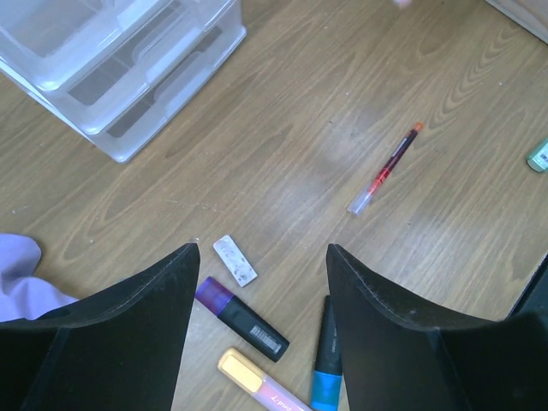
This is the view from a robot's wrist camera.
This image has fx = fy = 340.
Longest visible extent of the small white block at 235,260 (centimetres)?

Roughly 5.5 cm

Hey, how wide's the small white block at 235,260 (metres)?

Roughly 0.021 m

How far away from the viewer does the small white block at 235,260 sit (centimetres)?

Roughly 34.5 cm

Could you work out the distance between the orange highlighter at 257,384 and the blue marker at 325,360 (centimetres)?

Roughly 6.9 cm

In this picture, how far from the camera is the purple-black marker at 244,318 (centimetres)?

Roughly 32.8 cm

